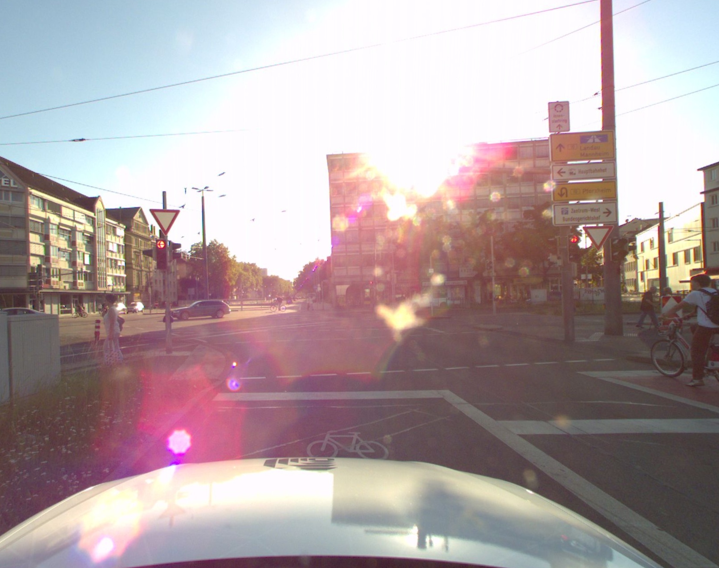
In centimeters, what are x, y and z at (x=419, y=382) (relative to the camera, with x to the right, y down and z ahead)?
(98, 167, 761)

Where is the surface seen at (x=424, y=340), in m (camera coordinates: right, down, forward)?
(2.02, 1.81, 14.37)

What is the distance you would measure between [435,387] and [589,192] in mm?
9830

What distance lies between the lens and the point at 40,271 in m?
46.7

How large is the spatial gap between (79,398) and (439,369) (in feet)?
21.8

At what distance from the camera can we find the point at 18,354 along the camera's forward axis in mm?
4647

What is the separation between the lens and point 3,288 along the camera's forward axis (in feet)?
151

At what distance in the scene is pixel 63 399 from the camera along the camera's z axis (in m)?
4.43

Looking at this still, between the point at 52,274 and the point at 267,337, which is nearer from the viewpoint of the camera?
the point at 267,337

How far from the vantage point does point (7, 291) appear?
151 feet

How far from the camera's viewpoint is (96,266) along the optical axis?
2566 inches

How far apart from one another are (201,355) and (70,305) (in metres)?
60.9

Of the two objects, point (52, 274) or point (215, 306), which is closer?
point (215, 306)

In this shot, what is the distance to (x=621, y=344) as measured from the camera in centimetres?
1289

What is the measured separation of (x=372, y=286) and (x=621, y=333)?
3916cm

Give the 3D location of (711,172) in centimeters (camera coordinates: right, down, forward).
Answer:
(4210, -1337, 6025)

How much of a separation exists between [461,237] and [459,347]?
4560 cm

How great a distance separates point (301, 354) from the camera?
11.0 meters

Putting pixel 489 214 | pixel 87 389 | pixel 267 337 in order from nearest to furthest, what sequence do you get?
pixel 87 389, pixel 267 337, pixel 489 214

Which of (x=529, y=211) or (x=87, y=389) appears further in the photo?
(x=529, y=211)

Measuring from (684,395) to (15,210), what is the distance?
62.6 meters

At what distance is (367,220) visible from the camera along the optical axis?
2205 inches

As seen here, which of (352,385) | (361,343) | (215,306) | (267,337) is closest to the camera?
(352,385)
